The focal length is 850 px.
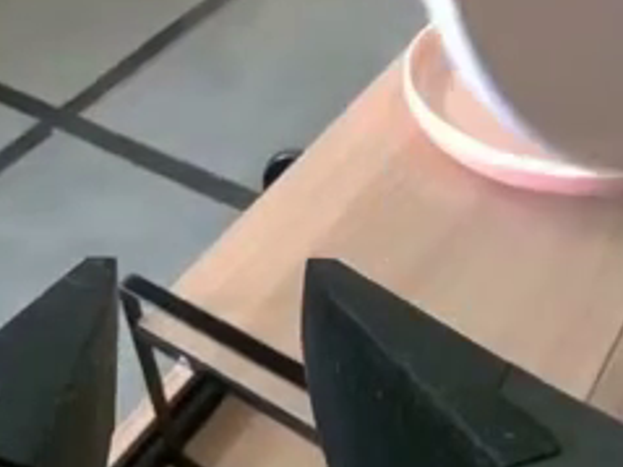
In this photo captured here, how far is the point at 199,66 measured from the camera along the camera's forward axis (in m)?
2.471

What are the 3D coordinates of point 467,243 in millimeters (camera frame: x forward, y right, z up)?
(475, 80, -4)

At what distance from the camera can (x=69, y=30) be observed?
265.8 cm

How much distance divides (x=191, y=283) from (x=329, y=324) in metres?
0.366

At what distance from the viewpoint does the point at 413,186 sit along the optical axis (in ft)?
1.668

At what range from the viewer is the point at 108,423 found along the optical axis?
9.5 cm

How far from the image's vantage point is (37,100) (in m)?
2.370

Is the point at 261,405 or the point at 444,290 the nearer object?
the point at 261,405

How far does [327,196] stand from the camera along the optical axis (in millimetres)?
503

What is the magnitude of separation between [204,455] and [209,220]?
1452mm

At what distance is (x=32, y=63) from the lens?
8.260ft

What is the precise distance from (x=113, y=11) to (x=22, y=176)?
2.824ft

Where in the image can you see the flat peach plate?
(530,157)

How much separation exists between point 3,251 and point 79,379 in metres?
1.978

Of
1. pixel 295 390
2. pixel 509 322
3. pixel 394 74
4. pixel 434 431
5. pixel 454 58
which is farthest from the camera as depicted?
pixel 394 74

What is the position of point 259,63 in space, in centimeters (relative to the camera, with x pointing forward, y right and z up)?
(247.1, -15.6, 49.8)

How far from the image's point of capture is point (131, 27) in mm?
2654

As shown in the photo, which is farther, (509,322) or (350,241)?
(350,241)
